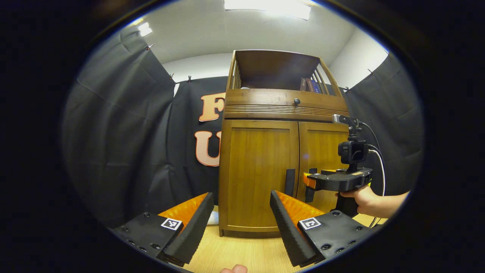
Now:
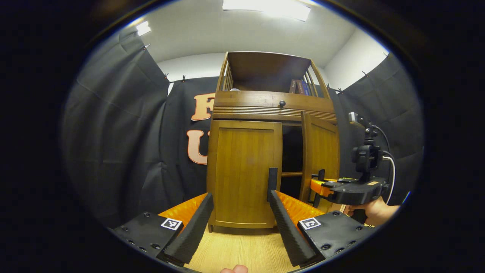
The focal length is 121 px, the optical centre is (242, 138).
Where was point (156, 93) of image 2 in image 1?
[161, 93]
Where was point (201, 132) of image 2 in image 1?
[210, 134]
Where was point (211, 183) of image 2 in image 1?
[223, 186]
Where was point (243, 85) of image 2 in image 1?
[251, 85]
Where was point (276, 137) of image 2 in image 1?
[292, 137]
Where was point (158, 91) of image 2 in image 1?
[164, 92]
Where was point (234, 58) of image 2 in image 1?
[242, 57]
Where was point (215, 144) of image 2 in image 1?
[227, 145]
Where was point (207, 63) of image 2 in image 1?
[212, 63]
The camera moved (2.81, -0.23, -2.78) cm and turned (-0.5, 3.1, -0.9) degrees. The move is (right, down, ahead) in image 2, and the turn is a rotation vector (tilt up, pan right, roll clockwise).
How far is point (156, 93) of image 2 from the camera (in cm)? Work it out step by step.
Same point in image 1: (161, 93)
Lens distortion: too large to triangulate
Depth ≈ 85.8 cm
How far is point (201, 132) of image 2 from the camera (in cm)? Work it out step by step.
Same point in image 1: (210, 134)
Lens distortion: small
Without the rotation = (210, 134) rotated by (0.5, -3.1, 0.9) degrees = (203, 132)
Parallax in x = 203 − 201 = 2 px, too small to triangulate
Depth ≈ 99.7 cm
